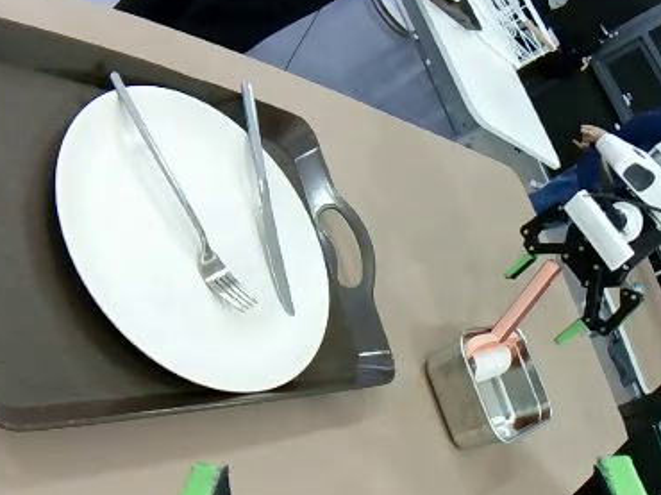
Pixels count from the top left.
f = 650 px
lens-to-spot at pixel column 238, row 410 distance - 45.7 centimeters
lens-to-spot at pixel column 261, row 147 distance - 57.0 centimeters
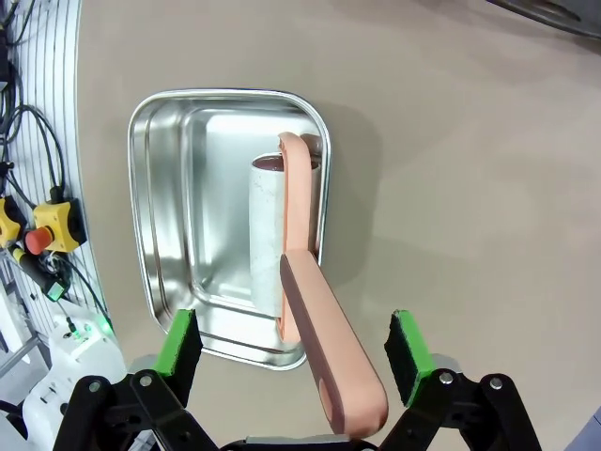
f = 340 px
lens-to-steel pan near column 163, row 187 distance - 23.1 centimeters
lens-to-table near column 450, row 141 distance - 20.1 centimeters
